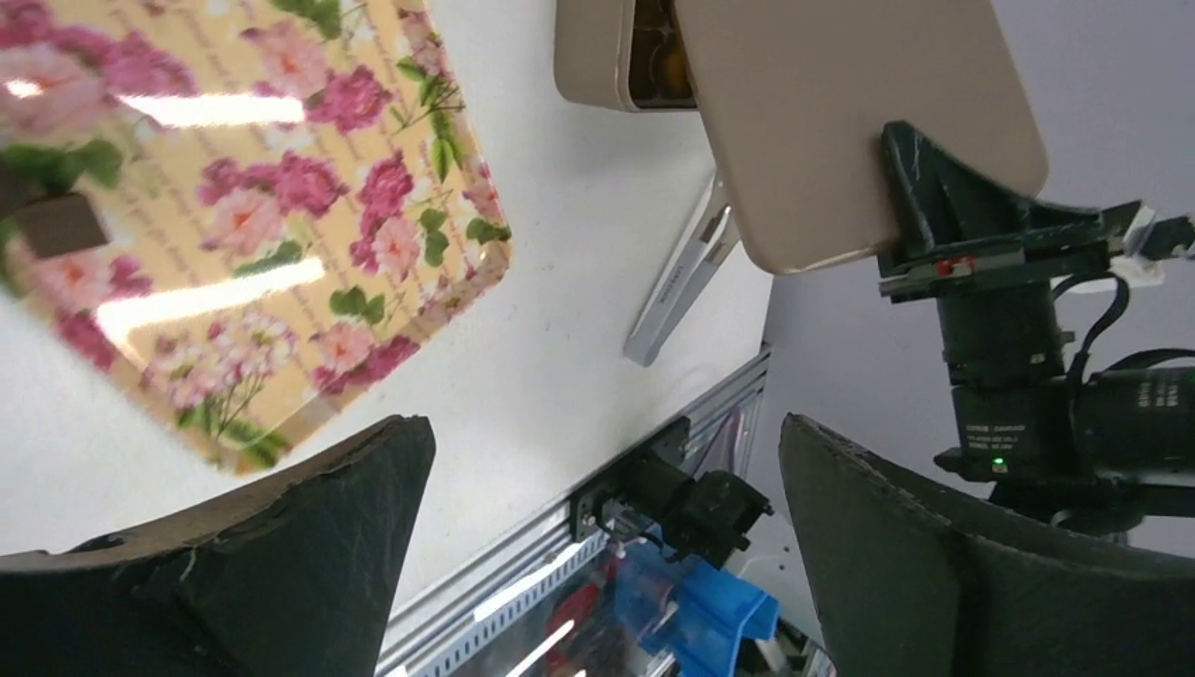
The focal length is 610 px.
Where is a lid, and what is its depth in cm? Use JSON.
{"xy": [815, 71], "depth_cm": 35.1}
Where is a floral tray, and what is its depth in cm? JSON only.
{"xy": [251, 126], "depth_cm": 27.2}
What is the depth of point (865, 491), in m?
0.097
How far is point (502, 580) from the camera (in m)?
0.561
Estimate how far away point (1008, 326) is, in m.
0.330
